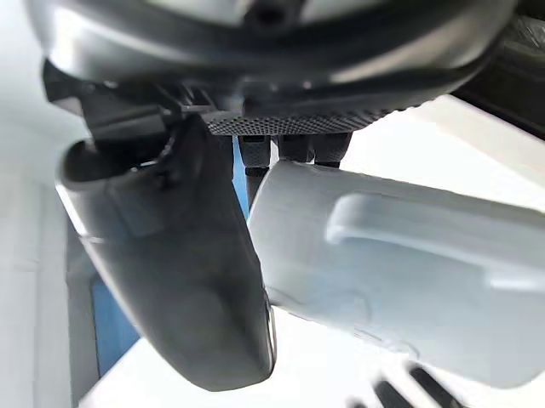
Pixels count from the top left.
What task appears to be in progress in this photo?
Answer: The gripper appears to be grasping or handling a pale, rounded object.
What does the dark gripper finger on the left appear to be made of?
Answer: It appears to be made of smooth black plastic or rubber.
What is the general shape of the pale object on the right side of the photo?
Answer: It is roughly cylindrical with a rounded edge.
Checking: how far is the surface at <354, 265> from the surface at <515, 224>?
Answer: Roughly 1.8 inches.
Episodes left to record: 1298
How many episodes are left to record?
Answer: 1298 episodes
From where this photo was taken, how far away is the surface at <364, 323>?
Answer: Approximately 3.2 inches.
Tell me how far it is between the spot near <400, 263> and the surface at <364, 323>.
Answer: Close to 0.9 inches.
